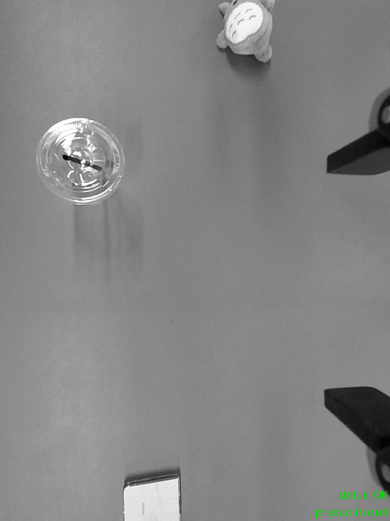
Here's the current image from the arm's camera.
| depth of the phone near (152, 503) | 55.6 centimetres |
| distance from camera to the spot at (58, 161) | 41.4 centimetres |
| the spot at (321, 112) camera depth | 62.6 centimetres |
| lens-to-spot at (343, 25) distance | 63.3 centimetres |
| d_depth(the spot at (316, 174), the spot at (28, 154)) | 8.5 centimetres |
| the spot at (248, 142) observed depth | 60.1 centimetres |
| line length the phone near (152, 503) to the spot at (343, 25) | 86.3 centimetres |
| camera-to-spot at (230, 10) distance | 55.3 centimetres |
